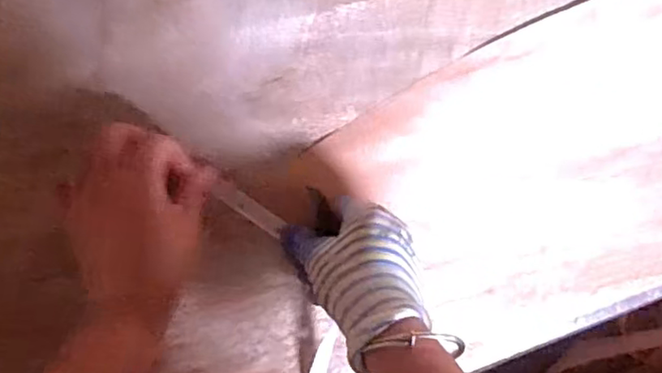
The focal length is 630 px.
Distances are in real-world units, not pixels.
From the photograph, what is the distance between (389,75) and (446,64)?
0.05 metres

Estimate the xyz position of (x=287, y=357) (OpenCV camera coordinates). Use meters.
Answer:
(-0.033, 0.128, 0.474)

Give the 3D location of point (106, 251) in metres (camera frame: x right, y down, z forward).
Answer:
(-0.140, 0.041, 0.394)

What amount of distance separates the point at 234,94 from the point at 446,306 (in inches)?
9.08

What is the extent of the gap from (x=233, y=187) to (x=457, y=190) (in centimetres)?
17.2

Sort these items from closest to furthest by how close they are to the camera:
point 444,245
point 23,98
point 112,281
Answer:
point 112,281 < point 23,98 < point 444,245

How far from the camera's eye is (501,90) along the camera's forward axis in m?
0.49

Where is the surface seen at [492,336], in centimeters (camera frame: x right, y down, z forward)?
(13.0, 12.0, 50.7)

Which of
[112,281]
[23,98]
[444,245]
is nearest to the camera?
[112,281]

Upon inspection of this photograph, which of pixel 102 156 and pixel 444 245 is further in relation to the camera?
pixel 444 245

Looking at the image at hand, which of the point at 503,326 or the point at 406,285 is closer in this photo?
the point at 406,285

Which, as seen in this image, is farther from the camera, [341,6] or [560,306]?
[560,306]

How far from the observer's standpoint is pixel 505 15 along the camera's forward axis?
497 mm

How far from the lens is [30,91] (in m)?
0.43

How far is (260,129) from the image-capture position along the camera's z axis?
459 millimetres

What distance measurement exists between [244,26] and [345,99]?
0.297ft

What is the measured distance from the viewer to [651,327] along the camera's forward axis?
135.3 cm

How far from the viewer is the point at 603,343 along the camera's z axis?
1.36 m

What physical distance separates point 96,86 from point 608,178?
406mm

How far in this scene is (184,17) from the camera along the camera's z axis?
45.1cm

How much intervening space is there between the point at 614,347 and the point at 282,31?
1.19 meters

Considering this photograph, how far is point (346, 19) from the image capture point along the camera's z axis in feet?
1.55

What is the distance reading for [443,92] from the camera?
484 millimetres
